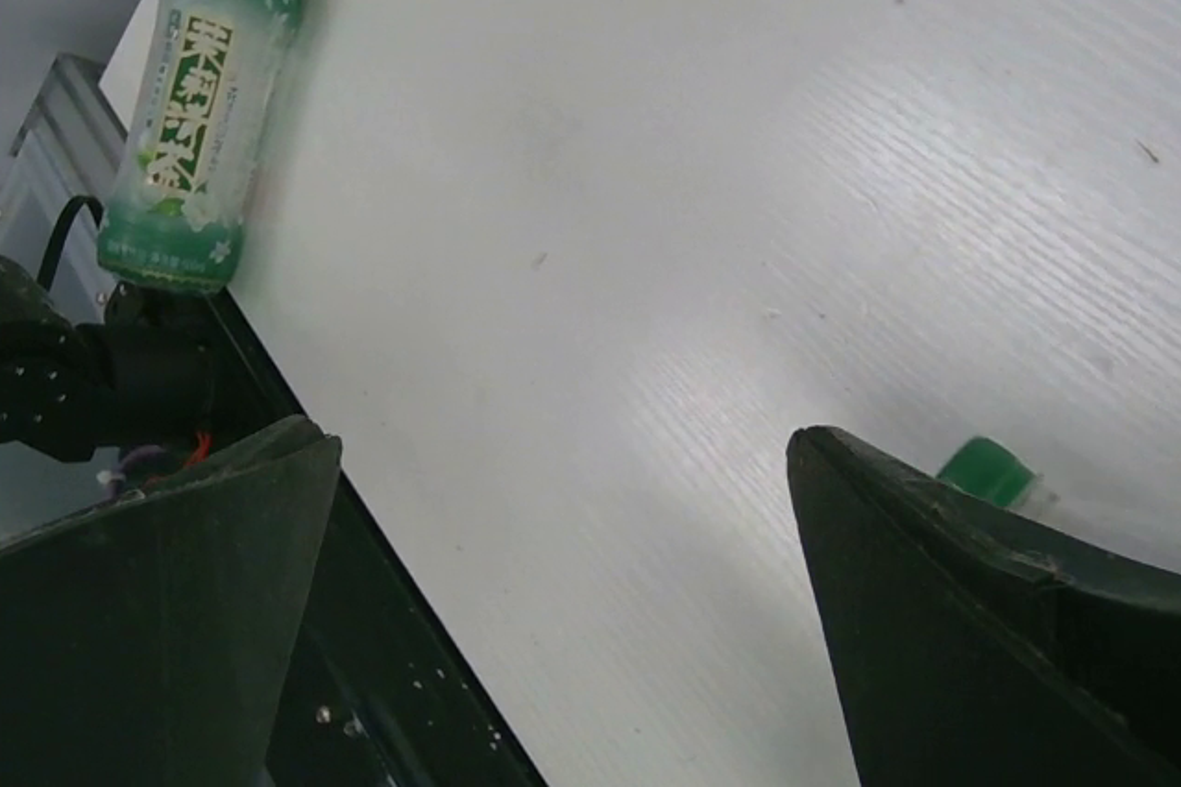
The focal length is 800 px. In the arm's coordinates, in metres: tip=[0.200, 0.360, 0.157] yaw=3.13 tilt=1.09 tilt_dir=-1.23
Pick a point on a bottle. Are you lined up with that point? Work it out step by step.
Bottle: at (228, 21)
Where the gripper would land, going straight down: (802, 434)
Offset right in the picture ≈ -0.255 m
Offset up in the picture ≈ 0.195 m
Picture right, in the arm's axes = (cos(yaw), sin(yaw)) = (cos(3.13), sin(3.13)) = (-1.000, 0.012)
Picture up, in the arm's axes = (-sin(yaw), cos(yaw)) = (-0.012, -1.000)
Move = offset right × picture right + offset up × picture up = -0.255 × (-1.000, 0.012) + 0.195 × (-0.012, -1.000) = (0.253, -0.198) m
New position = tip + move = (0.200, 0.360) + (0.253, -0.198) = (0.453, 0.162) m
Distance to move = √(0.253² + (-0.198)²) = 0.321 m
Lined up (within 0.02 m)? 0.321 ≥ 0.02, so no
